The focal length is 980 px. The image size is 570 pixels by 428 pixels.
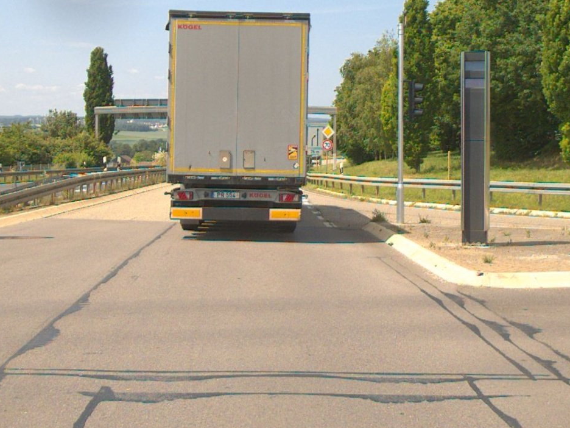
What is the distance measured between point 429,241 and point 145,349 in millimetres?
9495

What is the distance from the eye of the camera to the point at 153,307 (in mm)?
9949

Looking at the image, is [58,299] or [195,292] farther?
[195,292]

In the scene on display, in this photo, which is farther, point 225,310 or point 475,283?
point 475,283

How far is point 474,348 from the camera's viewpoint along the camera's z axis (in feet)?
26.9

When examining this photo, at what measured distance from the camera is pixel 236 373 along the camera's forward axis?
7049 millimetres

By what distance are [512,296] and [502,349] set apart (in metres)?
3.18

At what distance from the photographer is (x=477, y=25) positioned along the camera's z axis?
163 ft

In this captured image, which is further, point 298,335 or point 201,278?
point 201,278

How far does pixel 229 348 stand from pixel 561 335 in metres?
3.01

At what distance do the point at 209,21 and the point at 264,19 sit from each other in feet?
7.93

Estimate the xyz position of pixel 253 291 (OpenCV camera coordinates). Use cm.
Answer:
(-36, 84, 1119)

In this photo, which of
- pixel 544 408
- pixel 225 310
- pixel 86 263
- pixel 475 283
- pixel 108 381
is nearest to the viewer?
pixel 544 408

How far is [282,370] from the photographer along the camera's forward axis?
717 centimetres

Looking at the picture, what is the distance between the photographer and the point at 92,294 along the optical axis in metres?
10.8

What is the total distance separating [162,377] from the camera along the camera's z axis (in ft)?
23.1

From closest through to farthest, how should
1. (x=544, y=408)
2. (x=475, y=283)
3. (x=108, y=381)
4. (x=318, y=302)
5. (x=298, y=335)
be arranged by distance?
(x=544, y=408)
(x=108, y=381)
(x=298, y=335)
(x=318, y=302)
(x=475, y=283)

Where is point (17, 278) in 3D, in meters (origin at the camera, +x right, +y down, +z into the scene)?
(-3.29, 0.75, 12.06)

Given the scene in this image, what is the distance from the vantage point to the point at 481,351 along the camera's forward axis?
26.4 ft

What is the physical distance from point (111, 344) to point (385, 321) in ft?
8.87

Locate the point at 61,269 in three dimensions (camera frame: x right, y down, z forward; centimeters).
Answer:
(-297, 70, 1306)

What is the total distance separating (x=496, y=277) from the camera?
478 inches

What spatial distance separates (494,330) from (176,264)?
5.96m
